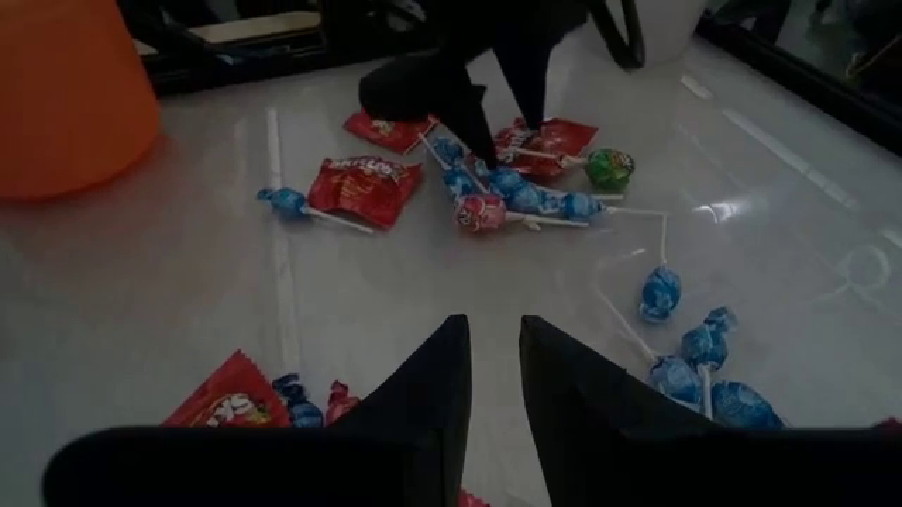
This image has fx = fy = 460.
1. If y counts upward from the bottom of the image, does max(y of the blue-wrapped lollipop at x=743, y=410, y of the green sweet) equal the y of the blue-wrapped lollipop?
Options: yes | no
no
2. If the blue-wrapped lollipop and the green sweet swapped places, would the blue-wrapped lollipop end up closer to the camera than it is now?
Options: no | yes
no
3. If the image is covered over from the top downward, is the blue-wrapped lollipop hidden before the green sweet?
Options: no | yes
no
4. If a person described the red packet at x=392, y=134 as being to the left of the blue-wrapped lollipop here, did they make an error?
Options: no | yes
no
5. Suppose a laser rangefinder on the camera measures both. Which reflection returns sooner, the red packet at x=392, y=134 or the blue-wrapped lollipop?
Options: the blue-wrapped lollipop | the red packet
the blue-wrapped lollipop
6. If this photo were mirrored horizontally, which would appear on the right, the green sweet or the red packet at x=392, y=134?
Options: the red packet | the green sweet
the red packet
